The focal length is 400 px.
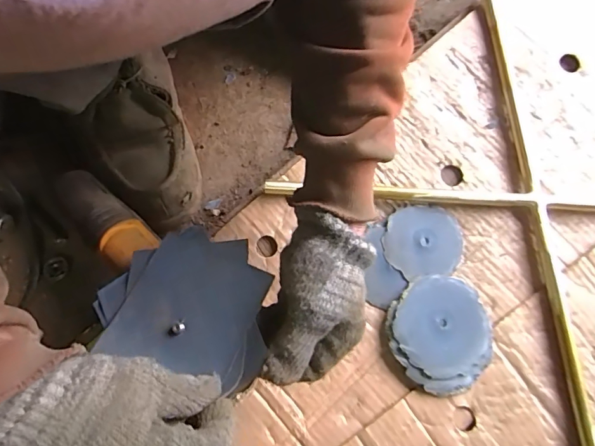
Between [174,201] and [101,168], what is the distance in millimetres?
96

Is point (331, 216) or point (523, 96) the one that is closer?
point (331, 216)

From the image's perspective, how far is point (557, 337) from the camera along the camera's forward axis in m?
0.430

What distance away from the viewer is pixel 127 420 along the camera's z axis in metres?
0.227

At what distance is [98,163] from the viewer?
46.8 centimetres

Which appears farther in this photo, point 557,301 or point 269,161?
point 269,161

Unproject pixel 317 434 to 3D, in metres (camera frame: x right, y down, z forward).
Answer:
(0.021, 0.220, 0.419)

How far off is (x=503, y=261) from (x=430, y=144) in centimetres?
15.7

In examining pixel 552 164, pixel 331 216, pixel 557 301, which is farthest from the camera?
pixel 552 164

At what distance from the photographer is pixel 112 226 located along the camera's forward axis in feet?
1.345

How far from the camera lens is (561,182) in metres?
0.467

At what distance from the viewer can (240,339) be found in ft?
1.067

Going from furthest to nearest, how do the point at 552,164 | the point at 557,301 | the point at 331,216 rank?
the point at 552,164
the point at 557,301
the point at 331,216

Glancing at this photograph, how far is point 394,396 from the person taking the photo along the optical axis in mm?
424

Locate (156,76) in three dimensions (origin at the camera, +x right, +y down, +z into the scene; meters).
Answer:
(-0.161, -0.167, 0.462)

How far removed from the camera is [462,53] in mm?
507

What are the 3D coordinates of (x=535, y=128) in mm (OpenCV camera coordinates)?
(289, -116, 491)

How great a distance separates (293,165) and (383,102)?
0.192 m

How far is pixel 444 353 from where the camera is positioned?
0.418 meters

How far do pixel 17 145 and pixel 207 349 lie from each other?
411 mm

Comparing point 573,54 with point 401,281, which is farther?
point 573,54

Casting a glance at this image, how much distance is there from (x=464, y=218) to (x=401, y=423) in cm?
23.3

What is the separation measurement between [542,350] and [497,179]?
0.636ft
